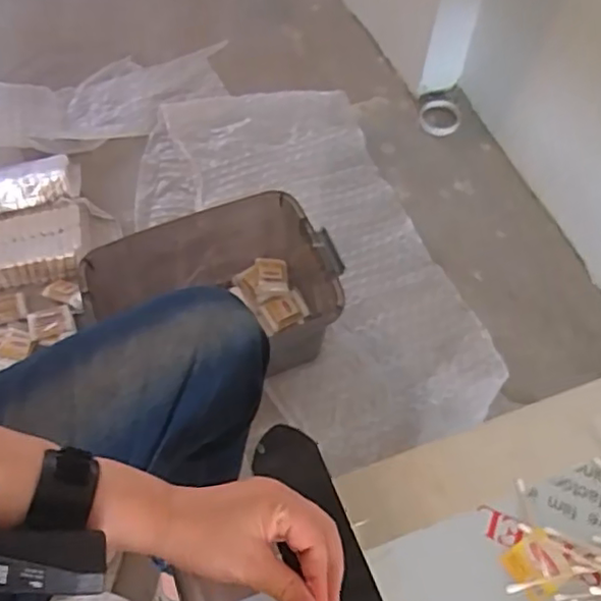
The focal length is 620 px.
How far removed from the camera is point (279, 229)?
3.445 ft

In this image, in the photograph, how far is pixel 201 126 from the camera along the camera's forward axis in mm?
1284

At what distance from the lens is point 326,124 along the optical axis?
127.0 centimetres

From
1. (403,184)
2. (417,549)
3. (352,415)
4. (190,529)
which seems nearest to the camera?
(190,529)

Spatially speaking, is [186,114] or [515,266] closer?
[515,266]

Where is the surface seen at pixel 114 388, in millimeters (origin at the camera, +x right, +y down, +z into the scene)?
(-156, 72, 503)

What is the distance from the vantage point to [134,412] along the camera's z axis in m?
0.506

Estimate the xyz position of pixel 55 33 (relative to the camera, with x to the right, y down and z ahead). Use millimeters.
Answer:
(-578, -627, 1393)

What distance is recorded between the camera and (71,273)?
1094mm

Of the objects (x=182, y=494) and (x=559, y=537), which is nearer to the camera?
(x=182, y=494)

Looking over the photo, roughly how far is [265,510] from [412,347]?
0.683 m

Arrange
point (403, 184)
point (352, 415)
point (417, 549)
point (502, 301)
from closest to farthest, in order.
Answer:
point (417, 549) < point (352, 415) < point (502, 301) < point (403, 184)

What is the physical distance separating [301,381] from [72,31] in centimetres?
99.6

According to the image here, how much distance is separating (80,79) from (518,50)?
93.9 centimetres

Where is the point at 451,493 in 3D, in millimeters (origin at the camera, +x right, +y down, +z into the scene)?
(119, 155, 517)

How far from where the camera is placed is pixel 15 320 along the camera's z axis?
104.6 cm

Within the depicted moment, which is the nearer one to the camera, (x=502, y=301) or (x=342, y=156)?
(x=502, y=301)

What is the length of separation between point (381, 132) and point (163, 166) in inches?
17.72

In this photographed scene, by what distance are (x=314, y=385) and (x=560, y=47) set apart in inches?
29.49

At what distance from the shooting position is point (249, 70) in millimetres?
1349

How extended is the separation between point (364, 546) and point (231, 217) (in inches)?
24.41

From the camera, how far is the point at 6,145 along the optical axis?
1179mm

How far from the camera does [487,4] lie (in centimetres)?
117.1
